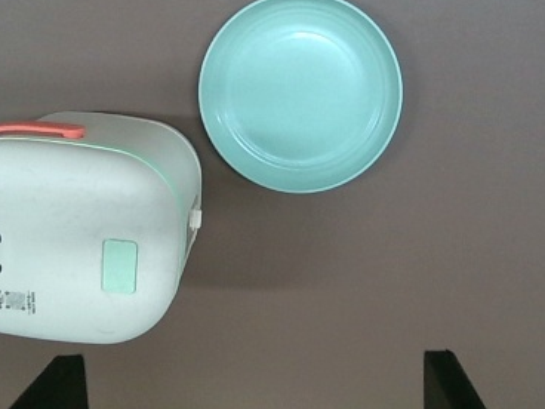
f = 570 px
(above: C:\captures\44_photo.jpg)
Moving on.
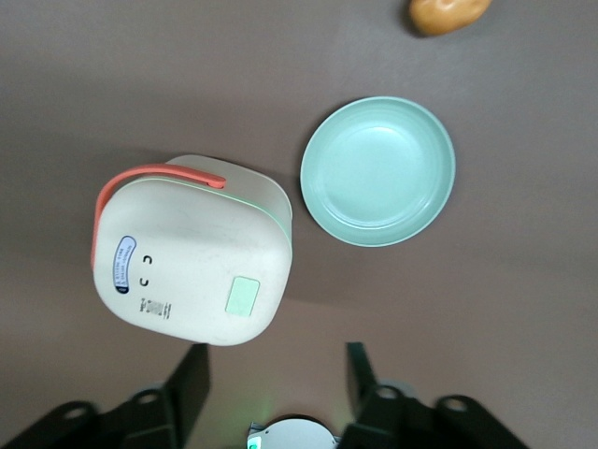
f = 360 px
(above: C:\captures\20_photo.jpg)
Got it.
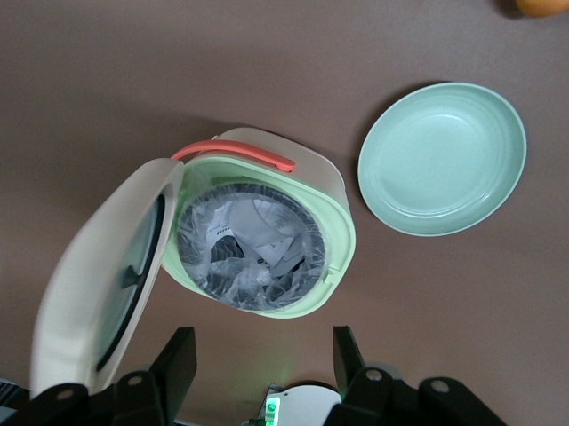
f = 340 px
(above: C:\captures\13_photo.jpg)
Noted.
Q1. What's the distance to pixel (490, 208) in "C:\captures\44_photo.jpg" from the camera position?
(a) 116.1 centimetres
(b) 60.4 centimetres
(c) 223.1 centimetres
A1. b

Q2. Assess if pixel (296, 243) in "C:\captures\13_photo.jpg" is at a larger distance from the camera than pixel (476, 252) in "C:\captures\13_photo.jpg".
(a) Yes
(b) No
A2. b

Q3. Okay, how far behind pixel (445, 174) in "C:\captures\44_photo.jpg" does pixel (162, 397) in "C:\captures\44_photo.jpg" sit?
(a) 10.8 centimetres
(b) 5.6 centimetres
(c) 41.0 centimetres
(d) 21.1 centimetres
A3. a

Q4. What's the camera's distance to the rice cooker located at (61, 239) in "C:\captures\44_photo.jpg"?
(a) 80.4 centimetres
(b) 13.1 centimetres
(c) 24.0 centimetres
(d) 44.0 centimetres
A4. d

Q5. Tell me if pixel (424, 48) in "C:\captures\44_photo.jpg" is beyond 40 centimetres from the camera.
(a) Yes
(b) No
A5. a

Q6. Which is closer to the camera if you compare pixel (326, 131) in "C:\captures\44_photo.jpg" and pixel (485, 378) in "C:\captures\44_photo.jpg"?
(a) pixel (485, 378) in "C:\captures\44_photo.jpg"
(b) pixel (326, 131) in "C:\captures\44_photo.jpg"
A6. b

